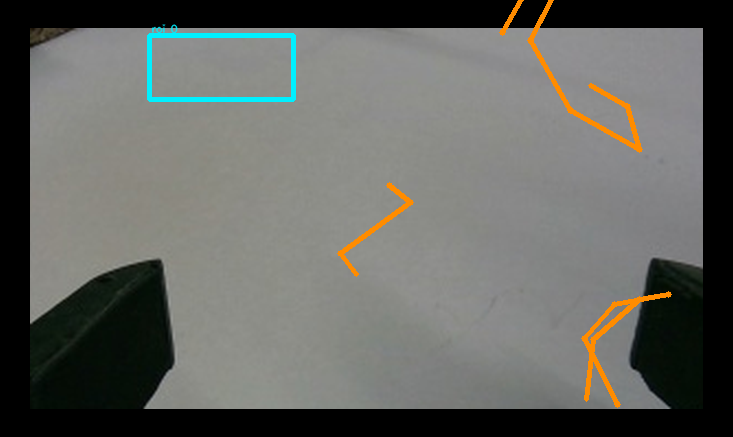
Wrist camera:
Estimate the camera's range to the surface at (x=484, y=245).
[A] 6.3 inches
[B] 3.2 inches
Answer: [A]
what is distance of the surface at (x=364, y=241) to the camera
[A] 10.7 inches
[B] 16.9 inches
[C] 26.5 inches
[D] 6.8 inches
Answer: [D]
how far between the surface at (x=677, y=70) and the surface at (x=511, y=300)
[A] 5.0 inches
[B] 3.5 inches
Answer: [A]
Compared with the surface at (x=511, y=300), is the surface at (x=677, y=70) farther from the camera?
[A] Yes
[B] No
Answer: [A]
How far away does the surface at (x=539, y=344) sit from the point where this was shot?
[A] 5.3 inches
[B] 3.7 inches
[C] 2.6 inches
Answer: [A]
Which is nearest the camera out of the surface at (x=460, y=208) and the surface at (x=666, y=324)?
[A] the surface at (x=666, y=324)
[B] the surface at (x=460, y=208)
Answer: [A]
